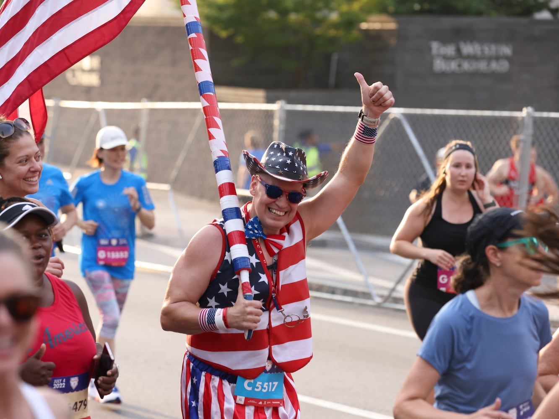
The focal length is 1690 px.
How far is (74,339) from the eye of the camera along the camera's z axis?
700 centimetres

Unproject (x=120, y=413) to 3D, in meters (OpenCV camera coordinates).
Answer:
(-1.25, 1.61, 13.33)

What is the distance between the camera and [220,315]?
7284mm

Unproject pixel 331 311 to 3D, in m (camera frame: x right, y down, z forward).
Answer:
(0.65, 1.28, 21.28)

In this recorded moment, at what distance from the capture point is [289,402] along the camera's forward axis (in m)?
8.02

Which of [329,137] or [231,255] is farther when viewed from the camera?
[329,137]

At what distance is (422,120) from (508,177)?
13.5m

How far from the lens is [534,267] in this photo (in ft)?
20.4

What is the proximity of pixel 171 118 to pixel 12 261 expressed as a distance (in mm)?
39577

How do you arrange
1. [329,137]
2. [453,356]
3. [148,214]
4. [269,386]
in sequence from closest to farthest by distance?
[453,356] < [269,386] < [148,214] < [329,137]

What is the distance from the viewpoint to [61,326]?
22.8ft

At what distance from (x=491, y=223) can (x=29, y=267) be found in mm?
3492

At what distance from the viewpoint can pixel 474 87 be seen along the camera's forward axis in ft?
130

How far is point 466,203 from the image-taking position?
1273 centimetres

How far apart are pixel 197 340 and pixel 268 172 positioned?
2.82 feet

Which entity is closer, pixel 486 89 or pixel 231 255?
pixel 231 255

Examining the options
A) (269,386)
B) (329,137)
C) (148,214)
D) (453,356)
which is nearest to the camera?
(453,356)

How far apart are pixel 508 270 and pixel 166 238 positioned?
78.7ft

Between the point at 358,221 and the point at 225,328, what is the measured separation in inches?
1011

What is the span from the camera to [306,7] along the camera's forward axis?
39.1 m

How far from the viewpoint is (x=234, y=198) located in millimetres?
7773

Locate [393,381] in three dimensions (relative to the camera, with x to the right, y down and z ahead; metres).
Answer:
(1.03, 1.55, 15.25)
